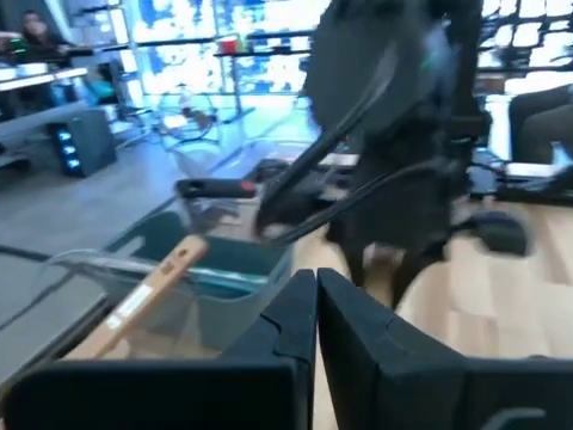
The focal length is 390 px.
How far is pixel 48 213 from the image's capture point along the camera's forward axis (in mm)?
2828

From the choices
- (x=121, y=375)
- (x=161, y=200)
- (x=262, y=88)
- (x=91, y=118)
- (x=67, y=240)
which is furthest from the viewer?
(x=262, y=88)

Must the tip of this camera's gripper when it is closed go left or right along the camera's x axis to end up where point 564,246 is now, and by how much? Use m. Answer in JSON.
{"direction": "right", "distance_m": 0.356}

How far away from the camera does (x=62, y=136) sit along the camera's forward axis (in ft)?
10.947

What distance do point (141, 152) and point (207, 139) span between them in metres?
0.709

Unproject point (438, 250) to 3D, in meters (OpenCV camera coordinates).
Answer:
(0.100, 0.023, 0.255)

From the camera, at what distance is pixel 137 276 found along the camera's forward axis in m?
0.367

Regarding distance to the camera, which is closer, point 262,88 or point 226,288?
point 226,288

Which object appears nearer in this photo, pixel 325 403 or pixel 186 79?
pixel 325 403

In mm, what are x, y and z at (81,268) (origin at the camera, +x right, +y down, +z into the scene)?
(-211, 55, 394)

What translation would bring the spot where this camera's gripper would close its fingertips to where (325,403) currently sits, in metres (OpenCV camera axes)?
(0.024, 0.140, 0.218)

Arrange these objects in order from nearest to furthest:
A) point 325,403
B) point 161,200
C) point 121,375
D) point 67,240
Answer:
point 121,375, point 325,403, point 67,240, point 161,200

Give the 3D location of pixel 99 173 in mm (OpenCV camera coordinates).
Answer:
(-1718, -378, 3521)

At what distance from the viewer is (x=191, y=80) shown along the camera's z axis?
15.007 feet

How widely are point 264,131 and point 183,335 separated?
3694mm

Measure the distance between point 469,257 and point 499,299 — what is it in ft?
0.271

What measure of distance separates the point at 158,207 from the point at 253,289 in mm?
2517

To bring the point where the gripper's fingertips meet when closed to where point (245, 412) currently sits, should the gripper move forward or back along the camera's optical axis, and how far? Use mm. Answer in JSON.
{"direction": "back", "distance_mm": 74}

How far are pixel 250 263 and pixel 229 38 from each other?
14.099ft

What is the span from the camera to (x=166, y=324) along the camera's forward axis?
0.384 m

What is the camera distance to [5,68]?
3.177 m

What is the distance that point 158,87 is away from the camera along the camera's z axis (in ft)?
15.290

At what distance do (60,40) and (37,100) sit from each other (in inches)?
24.97

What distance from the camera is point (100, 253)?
0.401 m

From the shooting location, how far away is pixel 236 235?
49.9cm

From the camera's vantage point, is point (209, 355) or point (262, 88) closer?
point (209, 355)

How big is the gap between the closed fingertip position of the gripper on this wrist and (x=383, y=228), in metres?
0.130
